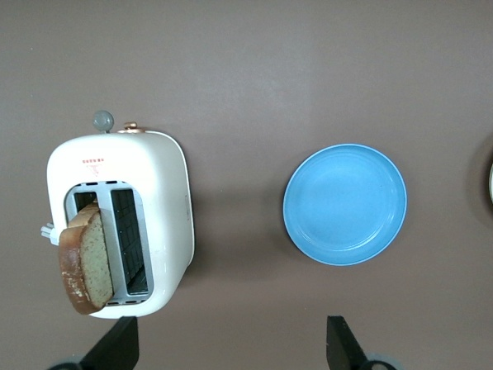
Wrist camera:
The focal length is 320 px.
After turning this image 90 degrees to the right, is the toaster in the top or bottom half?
top
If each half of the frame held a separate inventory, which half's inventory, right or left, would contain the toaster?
left
